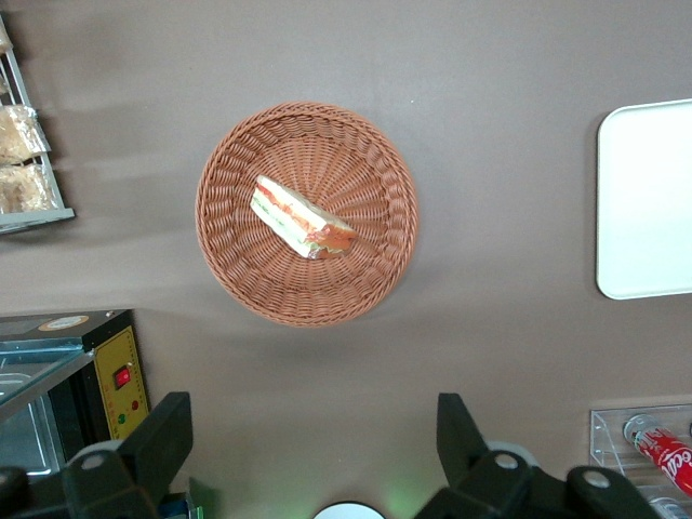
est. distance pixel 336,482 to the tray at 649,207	63 centimeters
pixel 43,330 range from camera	56 centimeters
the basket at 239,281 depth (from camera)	58 centimeters
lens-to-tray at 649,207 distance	58 centimeters
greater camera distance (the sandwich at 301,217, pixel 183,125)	Pixel 183,125
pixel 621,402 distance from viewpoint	64 centimeters
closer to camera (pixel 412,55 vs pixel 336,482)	Pixel 412,55
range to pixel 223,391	66 centimeters
